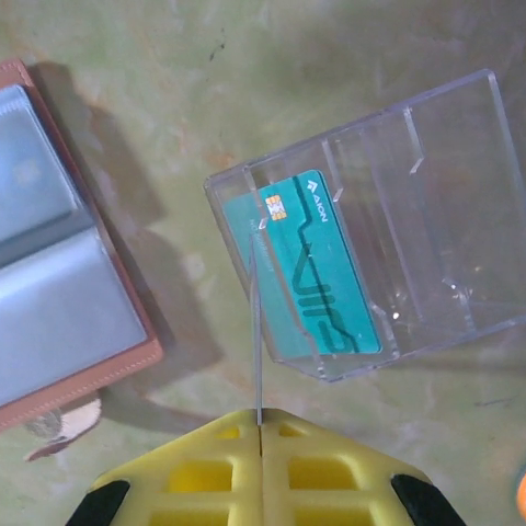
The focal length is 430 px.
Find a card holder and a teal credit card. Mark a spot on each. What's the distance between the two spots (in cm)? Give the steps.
Card holder: pixel (27, 315), depth: about 20.5 cm
Teal credit card: pixel (304, 229), depth: about 18.7 cm
Offset across the image: about 13.7 cm
Depth offset = 20.5 - 18.7 = 1.8 cm
Total distance = sqrt(offset across the image^2 + depth offset^2) = sqrt(13.7^2 + 1.8^2) = 13.8 cm
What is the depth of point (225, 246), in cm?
22.2
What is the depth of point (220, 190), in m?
0.217
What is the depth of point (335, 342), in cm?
19.7
